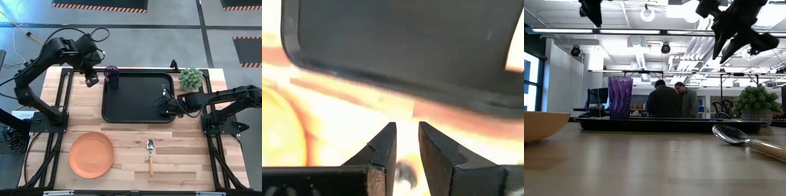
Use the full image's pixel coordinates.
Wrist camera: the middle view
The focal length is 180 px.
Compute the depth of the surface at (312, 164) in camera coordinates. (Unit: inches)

Somewhere near 15.1in.

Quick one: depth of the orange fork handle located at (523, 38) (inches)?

The orange fork handle located at (523, 38) sits about 7.6in away.

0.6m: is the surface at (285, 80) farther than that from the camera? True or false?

False.

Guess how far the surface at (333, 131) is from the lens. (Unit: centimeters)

Roughly 34.4cm from the viewpoint.

